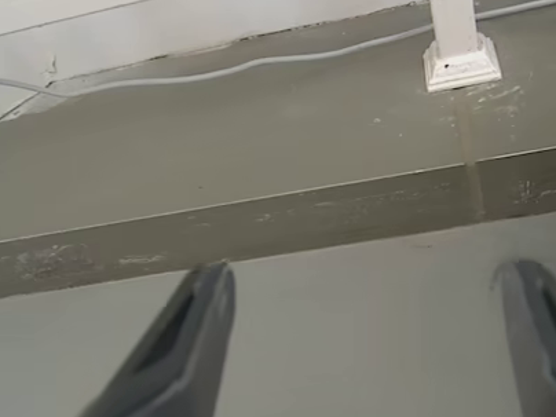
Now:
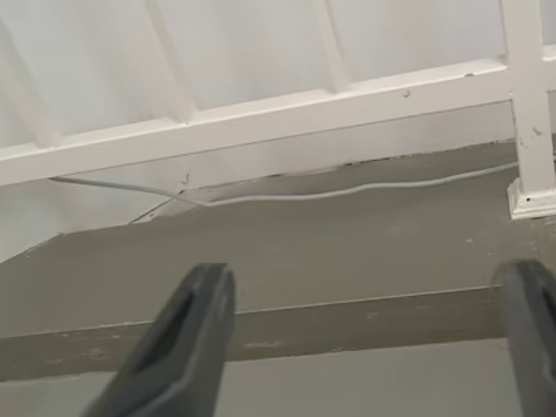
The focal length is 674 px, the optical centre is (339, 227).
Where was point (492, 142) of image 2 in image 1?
[406, 4]
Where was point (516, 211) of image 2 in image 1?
[433, 81]
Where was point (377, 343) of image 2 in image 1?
[275, 247]
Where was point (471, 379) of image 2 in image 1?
[383, 282]
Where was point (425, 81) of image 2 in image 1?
out of view
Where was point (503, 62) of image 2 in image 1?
out of view
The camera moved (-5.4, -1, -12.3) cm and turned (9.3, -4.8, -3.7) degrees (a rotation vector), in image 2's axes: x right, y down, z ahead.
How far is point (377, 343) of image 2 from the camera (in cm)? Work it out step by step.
Same point in image 1: (275, 247)
Lens distortion: small
With the camera's turn undone = (275, 247) rotated by (-9.3, 4.8, 3.7) degrees = (326, 355)
Disparity in x = 326 - 377 = -51 px
Pixels from centre = 326 - 339 = -13 px
Depth = (focal length · move right - pixels from centre · move ahead) / disparity = (674 · (-5.4) - (-13) · (-12.3)) / (-51) = (-3639.6 - 159.9) / (-51) = -3799.5 / (-51) = 74.5 cm
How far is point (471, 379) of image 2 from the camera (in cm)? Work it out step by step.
Same point in image 1: (383, 282)
Lens distortion: small
With the camera's turn undone = (383, 282) rotated by (-9.3, 4.8, 3.7) degrees = (435, 400)
Disparity in x = 435 - 471 = -36 px
Pixels from centre = 435 - 339 = 96 px
Depth = (focal length · move right - pixels from centre · move ahead) / disparity = (674 · (-5.4) - 96 · (-12.3)) / (-36) = (-3639.6 - (-1180.8)) / (-36) = -2458.8 / (-36) = 68.3 cm
